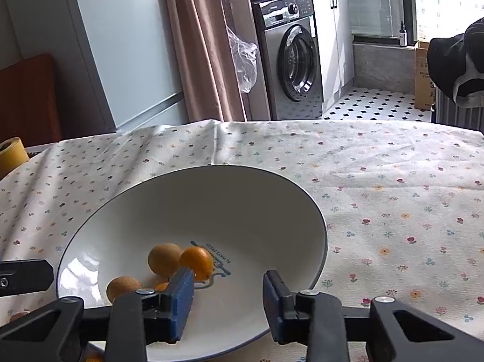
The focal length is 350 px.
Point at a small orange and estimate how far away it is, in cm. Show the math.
Location: (194, 257)
Endpoints: (185, 249), (210, 274)
Size in pixels = sqrt((210 - 185)^2 + (274 - 249)^2) = 35 px
Actual size ≈ 2.5 cm
Distance = focal length * actual size / size in pixels = 350 * 2.5 / 35 = 25.0 cm
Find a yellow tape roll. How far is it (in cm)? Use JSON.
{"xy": [8, 154], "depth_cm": 52.1}
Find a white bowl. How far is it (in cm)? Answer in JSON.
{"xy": [252, 217], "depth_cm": 30.1}
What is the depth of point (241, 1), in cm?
142.6
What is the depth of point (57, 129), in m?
1.033
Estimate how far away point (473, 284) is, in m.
0.205
